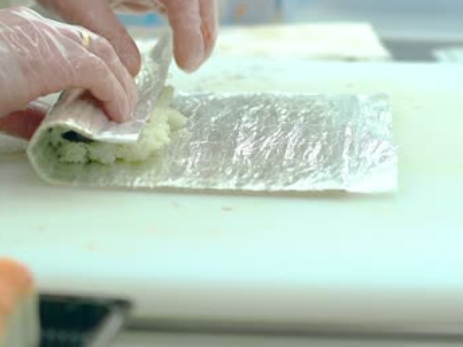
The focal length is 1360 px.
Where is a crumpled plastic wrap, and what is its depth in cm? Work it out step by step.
Position in the image: (238, 144)
Edges: (31, 144), (393, 144)
Span in the image = 393 − 31 = 362 px
True span ≈ 24.4 cm
Depth = focal length × true span ÷ span in the image = 1360 × 24.4 ÷ 362 = 91.7 cm
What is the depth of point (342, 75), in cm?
111.5
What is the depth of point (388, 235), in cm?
80.8
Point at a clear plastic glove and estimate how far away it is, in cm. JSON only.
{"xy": [24, 73], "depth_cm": 86.3}
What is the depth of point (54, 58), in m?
0.874
